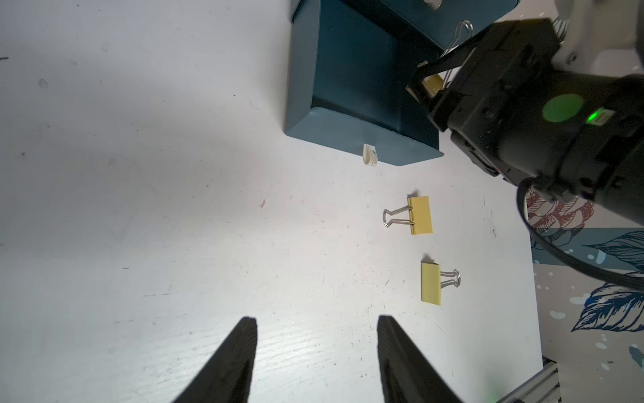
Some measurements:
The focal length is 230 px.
sensor-to-pixel x=141, y=204 distance (meters): 0.173
nearer of pixel x=397, y=143 and pixel x=212, y=129: pixel x=212, y=129
pixel x=582, y=176 camera depth (meters): 0.095
depth at pixel x=363, y=357 (meters): 0.263
sensor-to-pixel x=144, y=280 distance (meters): 0.170
sensor-to-pixel x=99, y=383 distance (meters): 0.151
est. distance pixel x=397, y=143 to pixel x=363, y=357 (meters): 0.233
